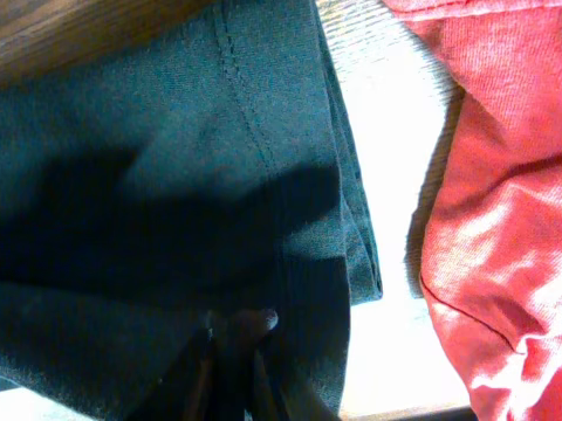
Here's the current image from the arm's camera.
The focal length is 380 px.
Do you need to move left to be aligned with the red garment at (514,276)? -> no
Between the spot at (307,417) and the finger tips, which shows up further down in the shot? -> The spot at (307,417).
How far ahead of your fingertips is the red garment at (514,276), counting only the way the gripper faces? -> 50mm forward.
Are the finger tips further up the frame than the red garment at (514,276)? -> No.
